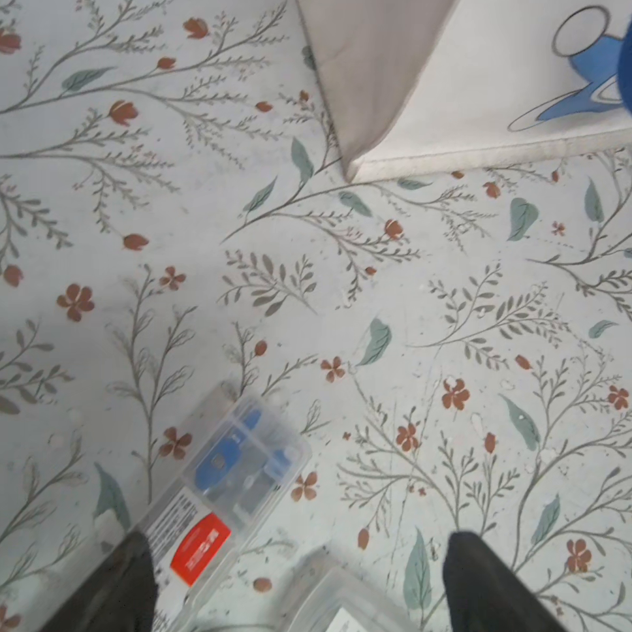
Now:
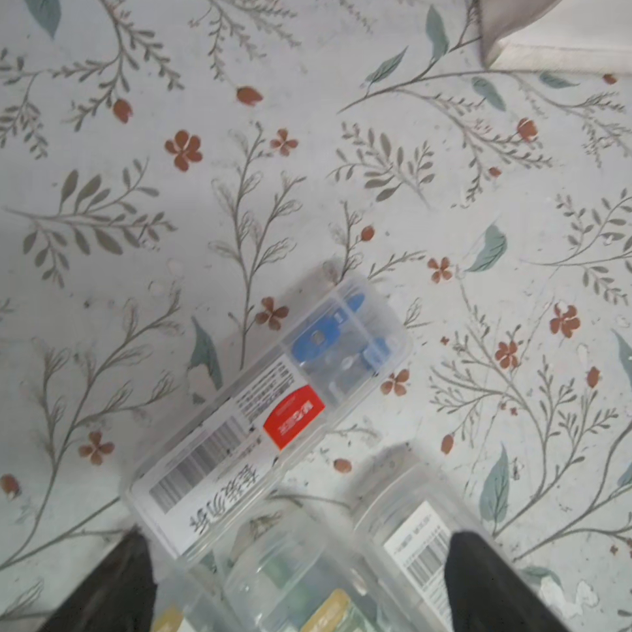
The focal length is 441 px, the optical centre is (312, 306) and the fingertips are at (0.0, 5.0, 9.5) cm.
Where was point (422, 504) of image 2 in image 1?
[338, 611]
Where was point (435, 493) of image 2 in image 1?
[352, 596]
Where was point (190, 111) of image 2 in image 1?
[80, 265]
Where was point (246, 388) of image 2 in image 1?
[150, 529]
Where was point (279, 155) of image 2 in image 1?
[169, 291]
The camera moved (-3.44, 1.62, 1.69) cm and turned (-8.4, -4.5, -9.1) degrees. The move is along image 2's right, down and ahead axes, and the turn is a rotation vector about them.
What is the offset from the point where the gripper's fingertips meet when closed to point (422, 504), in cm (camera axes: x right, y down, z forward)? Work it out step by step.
Same point in image 1: (338, 611)
Lens distortion: small
With the camera's turn undone = (338, 611) rotated by (8.4, 4.5, 9.1) degrees = (329, 528)
Disparity in x = 329 − 422 = -93 px
Pixels from centre = 329 − 312 = 17 px
Depth = (focal length × move right − pixels from centre × move ahead) / disparity = (441 × (-3.44) − 17 × 1.69) / (-93) = (-1517.04 − 28.73) / (-93) = -1545.77 / (-93) = 16.6 cm
Right of the camera ≈ 4.2 cm
Down from the camera ≈ 7.1 cm
From the fingertips = (right, down, depth) − fingertips = (4.2, 7.1, 16.6) − (0.0, 5.0, 9.5) = (4.2, 2.1, 7.1) cm
Would the fingertips close on that exact spot? no
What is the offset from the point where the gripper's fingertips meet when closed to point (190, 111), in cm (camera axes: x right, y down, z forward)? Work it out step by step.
Same point in image 1: (80, 265)
Lens distortion: small
With the camera's turn undone = (80, 265) rotated by (8.4, 4.5, 9.1) degrees = (131, 168)
Disparity in x = 131 − 190 = -59 px
Pixels from centre = 131 − 312 = -181 px
Depth = (focal length × move right − pixels from centre × move ahead) / disparity = (441 × (-3.44) − (-181) × 1.69) / (-59) = (-1517.04 − (-305.89)) / (-59) = -1211.15 / (-59) = 20.5 cm
Right of the camera ≈ -5.6 cm
Down from the camera ≈ -8.5 cm
From the fingertips = (right, down, depth) − fingertips = (-5.6, -8.5, 20.5) − (0.0, 5.0, 9.5) = (-5.6, -13.5, 11.0) cm
Would the fingertips close on that exact spot? no
